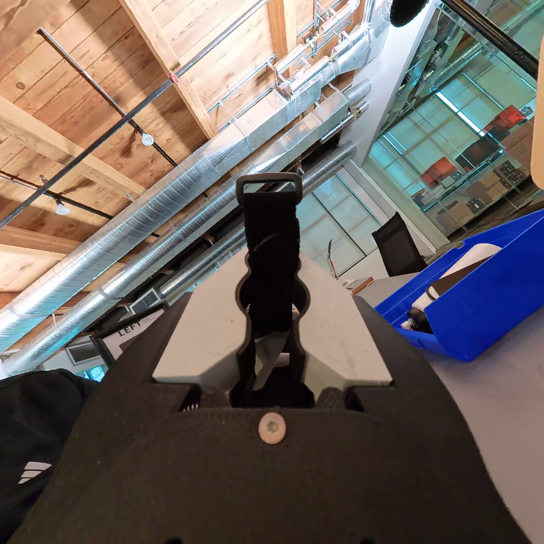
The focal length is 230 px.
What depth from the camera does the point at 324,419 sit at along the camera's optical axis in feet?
0.168

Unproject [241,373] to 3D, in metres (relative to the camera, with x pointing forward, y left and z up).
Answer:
(0.073, 0.010, -0.032)

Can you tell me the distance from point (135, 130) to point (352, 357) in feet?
10.897

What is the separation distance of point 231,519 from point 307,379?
0.131 ft

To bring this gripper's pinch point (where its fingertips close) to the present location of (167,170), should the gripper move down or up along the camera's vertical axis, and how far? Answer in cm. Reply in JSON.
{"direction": "up", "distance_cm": 144.0}

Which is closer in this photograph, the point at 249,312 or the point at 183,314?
the point at 183,314

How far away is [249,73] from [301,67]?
25.02 inches

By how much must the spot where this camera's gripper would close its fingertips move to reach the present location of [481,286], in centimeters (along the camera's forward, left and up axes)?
(19.2, -31.5, -3.7)

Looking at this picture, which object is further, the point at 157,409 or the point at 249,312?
the point at 249,312

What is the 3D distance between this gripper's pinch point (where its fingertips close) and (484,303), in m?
0.376

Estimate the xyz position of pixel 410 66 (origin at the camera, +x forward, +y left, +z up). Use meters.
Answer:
(3.475, -2.116, 3.125)

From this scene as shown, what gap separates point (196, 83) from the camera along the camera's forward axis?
8.223ft

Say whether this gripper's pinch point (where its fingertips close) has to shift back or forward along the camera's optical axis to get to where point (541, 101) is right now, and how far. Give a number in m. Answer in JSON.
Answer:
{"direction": "forward", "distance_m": 0.106}

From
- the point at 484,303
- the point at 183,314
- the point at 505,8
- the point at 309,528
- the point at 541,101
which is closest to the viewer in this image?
the point at 309,528

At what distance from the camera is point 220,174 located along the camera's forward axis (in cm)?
301.3

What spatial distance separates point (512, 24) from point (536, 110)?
5.366 m

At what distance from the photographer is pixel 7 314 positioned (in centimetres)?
293.6

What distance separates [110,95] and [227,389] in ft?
10.034

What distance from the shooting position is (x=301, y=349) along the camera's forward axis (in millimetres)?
72

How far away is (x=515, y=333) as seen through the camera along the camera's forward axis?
1.089 feet

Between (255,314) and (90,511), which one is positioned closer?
(90,511)

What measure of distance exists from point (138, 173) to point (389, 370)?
3.719 metres

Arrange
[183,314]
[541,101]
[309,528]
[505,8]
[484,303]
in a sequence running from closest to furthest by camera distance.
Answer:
[309,528] → [183,314] → [541,101] → [484,303] → [505,8]

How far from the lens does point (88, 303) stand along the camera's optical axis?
12.105ft

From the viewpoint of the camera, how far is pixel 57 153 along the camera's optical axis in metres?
2.010

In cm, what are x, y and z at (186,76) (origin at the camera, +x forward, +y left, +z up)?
(213.9, 80.3, 182.8)

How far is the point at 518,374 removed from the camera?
0.271 meters
